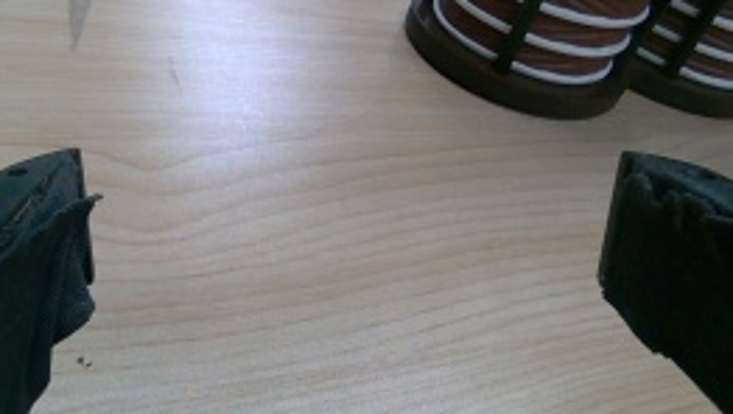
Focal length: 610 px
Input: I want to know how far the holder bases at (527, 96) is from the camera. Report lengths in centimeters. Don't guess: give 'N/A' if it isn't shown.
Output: 26.5 cm
